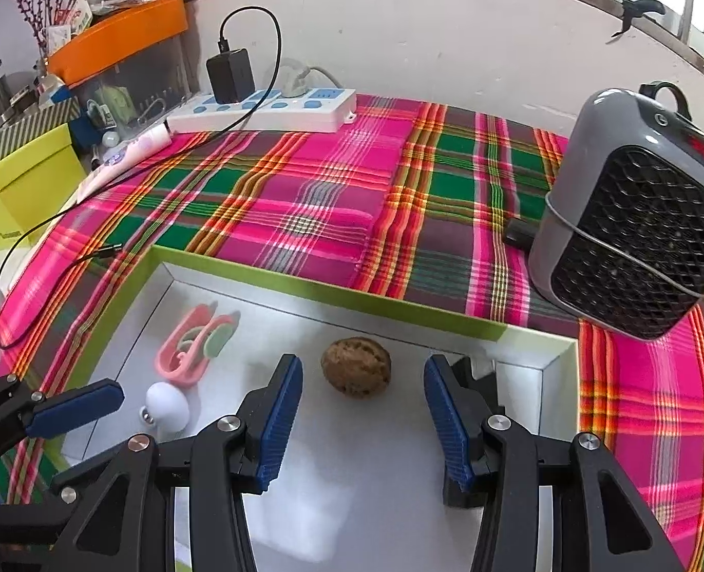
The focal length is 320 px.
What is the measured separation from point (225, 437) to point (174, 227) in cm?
21.3

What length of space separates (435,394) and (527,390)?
7.4 cm

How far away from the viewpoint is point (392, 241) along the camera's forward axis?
20.3cm

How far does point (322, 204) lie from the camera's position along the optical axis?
228mm

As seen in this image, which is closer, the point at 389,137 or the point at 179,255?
the point at 179,255

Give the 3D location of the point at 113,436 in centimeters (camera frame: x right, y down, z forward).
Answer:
(-14.0, 8.8, 13.0)

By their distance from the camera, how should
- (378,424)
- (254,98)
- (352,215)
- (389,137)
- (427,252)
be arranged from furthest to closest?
1. (254,98)
2. (389,137)
3. (352,215)
4. (427,252)
5. (378,424)

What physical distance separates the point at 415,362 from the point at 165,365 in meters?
0.129

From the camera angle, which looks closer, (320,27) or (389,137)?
(389,137)

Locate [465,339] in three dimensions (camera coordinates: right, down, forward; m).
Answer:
(0.053, 0.025, 0.140)

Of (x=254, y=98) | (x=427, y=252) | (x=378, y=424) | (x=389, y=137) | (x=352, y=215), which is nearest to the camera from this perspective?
(x=378, y=424)

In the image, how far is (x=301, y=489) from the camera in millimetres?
120

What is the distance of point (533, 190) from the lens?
23.6 centimetres

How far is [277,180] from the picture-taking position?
250 mm

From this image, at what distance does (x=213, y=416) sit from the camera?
5.55 inches

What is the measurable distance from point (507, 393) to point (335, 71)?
47.8 centimetres

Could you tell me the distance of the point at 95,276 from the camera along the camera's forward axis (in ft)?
0.674

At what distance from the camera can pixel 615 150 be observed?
0.281 ft

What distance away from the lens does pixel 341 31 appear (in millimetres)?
348

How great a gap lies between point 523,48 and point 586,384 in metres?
0.411

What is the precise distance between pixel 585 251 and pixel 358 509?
16.1 cm

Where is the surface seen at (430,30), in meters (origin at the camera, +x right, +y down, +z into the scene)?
(0.103, -0.345, 0.313)

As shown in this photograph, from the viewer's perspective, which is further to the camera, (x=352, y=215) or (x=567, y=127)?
(x=567, y=127)
